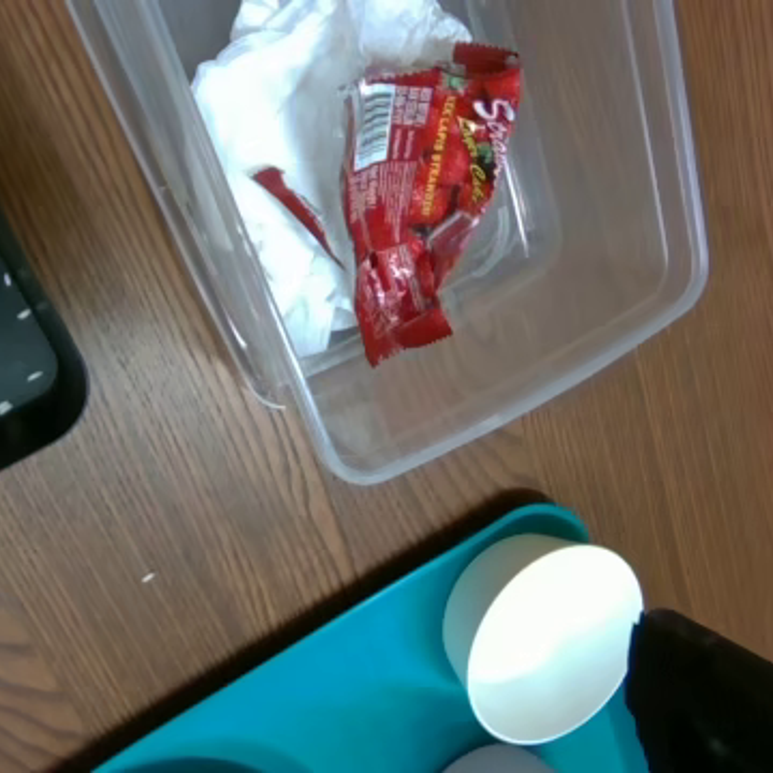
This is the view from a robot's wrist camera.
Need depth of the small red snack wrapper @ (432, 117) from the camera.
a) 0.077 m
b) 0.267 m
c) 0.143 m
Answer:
b) 0.267 m
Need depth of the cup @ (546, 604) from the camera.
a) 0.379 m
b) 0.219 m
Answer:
a) 0.379 m
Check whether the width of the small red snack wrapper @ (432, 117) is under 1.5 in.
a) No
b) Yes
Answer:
a) No
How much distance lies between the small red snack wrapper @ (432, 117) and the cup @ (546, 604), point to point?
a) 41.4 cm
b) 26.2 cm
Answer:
b) 26.2 cm
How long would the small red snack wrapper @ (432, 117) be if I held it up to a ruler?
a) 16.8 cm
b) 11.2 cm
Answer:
b) 11.2 cm
